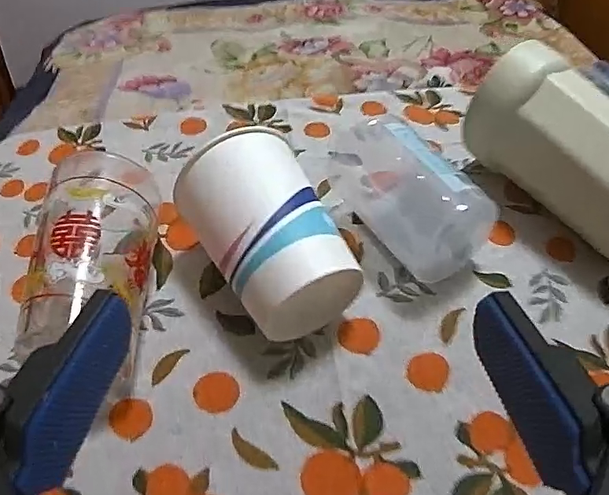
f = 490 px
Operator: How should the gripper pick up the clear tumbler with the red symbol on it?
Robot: Gently, without squeezing hard
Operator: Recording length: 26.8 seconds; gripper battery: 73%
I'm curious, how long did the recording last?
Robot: The recording lasted 26.8 seconds.
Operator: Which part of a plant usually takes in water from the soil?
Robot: The roots
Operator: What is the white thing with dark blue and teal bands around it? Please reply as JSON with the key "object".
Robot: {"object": "paper cup"}
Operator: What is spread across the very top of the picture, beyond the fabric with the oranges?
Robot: It is a fabric printed with pink and yellow flowers.
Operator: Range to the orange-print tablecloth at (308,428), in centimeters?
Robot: 19.9 cm
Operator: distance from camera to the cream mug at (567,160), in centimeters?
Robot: 23.2 cm
